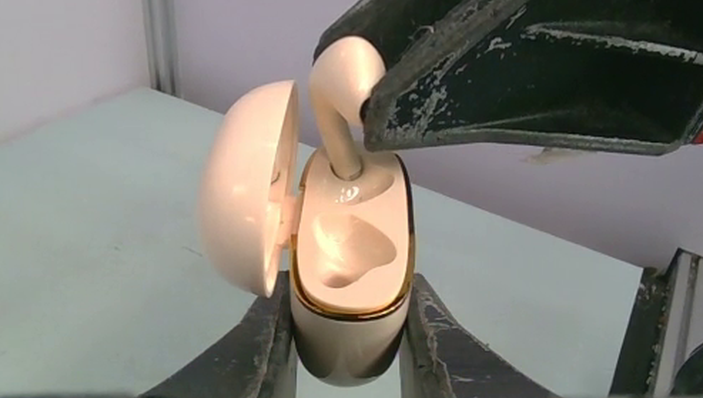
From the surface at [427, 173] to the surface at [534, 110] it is 64 cm.
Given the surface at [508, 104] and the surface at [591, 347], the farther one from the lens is the surface at [591, 347].
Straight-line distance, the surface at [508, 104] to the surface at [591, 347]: 46 cm.
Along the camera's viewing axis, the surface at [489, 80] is 12 cm out.
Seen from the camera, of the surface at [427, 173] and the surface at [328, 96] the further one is the surface at [427, 173].
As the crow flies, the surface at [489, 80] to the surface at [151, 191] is 60 cm.
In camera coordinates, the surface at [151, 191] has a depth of 67 cm.
